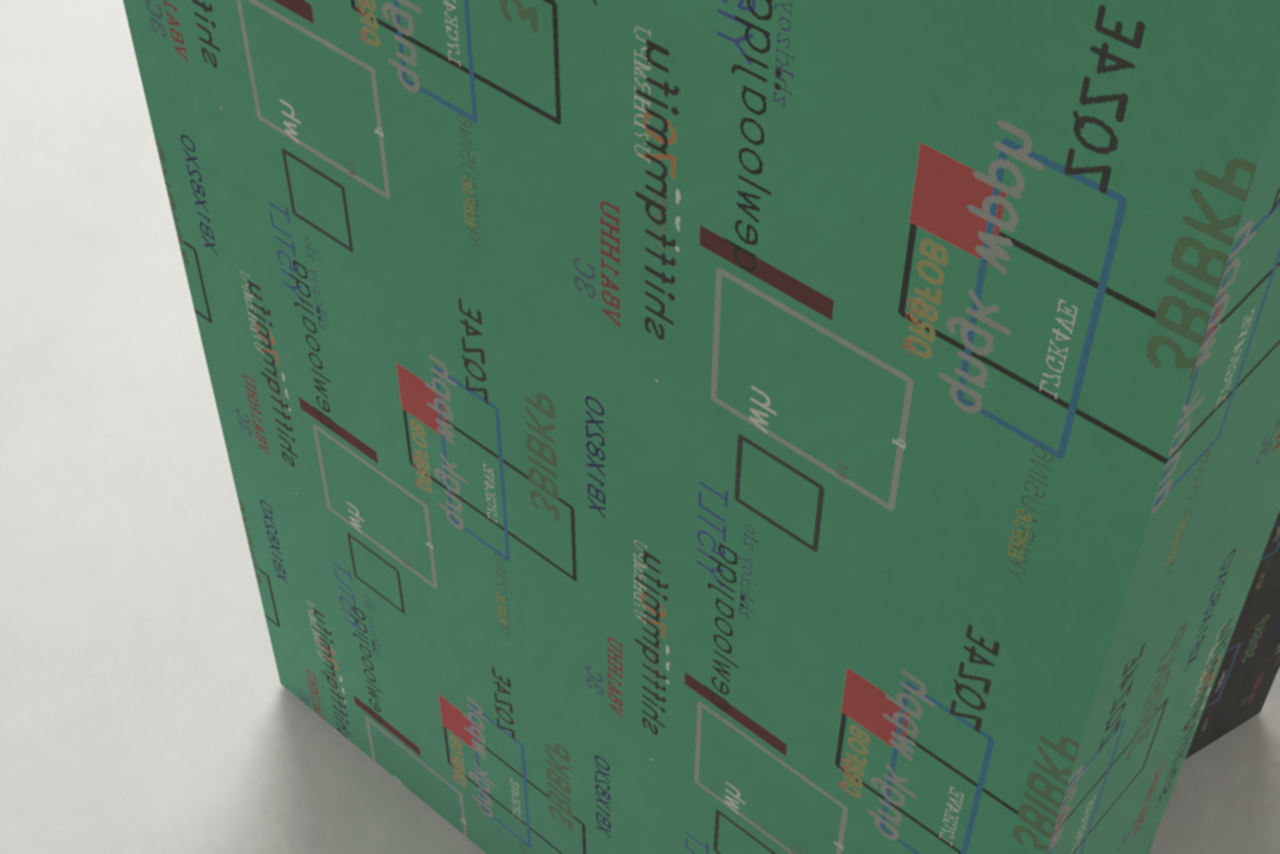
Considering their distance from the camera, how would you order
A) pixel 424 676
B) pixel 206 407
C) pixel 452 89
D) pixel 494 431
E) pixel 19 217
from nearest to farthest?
pixel 452 89
pixel 494 431
pixel 424 676
pixel 206 407
pixel 19 217

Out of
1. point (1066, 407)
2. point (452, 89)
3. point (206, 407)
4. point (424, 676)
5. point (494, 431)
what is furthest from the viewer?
point (206, 407)

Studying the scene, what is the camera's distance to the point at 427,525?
0.34 m

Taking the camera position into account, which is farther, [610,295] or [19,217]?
[19,217]

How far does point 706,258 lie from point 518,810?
18.4cm

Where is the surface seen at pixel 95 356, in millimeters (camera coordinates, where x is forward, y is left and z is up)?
(529, 154, 20)

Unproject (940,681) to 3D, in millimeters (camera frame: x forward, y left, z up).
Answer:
(258, -41, -35)

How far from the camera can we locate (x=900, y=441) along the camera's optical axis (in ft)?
0.77

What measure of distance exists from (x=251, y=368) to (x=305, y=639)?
8.6 cm

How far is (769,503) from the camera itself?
262 mm

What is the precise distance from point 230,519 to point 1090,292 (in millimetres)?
330

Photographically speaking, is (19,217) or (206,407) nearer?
(206,407)

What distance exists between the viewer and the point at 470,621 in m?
0.35

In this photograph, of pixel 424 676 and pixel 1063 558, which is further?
pixel 424 676

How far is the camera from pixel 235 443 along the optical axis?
38.4 cm

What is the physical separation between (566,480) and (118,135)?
35.3cm

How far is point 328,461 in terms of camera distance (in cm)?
35.8

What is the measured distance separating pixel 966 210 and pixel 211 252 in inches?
7.04

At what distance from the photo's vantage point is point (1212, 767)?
1.427 ft

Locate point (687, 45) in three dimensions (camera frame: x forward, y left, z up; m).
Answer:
(0.220, -0.006, 0.045)

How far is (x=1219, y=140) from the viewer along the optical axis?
0.18m

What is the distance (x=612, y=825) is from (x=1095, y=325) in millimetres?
191

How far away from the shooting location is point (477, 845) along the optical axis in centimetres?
41.9
